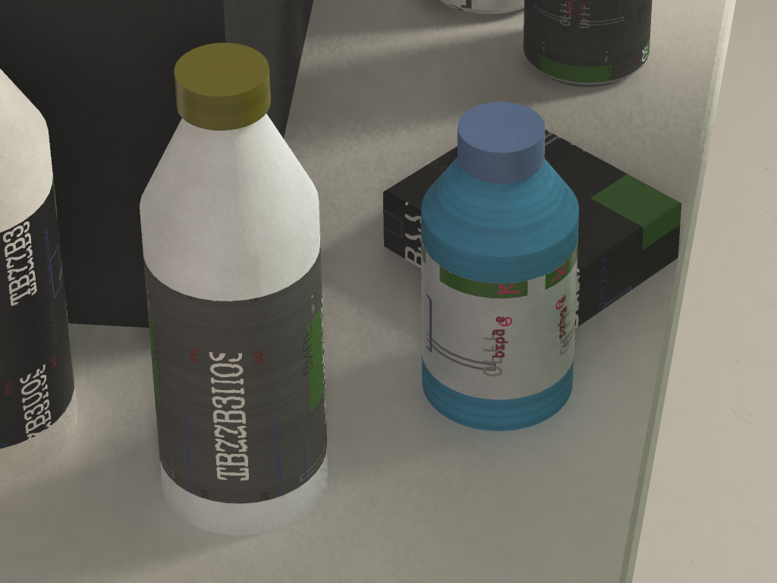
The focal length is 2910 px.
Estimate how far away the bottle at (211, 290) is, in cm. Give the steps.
Physical size ≈ 5.8 cm
Edges: (146, 295), (321, 282)
Size in the image = √((321 - 146)² + (295 - 282)²) = 175 px
Depth = focal length · physical size / size in the image = 2910 · 5.8 / 175 = 96.4 cm
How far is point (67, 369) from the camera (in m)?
1.03
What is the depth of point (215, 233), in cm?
92.5
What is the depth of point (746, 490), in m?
2.18
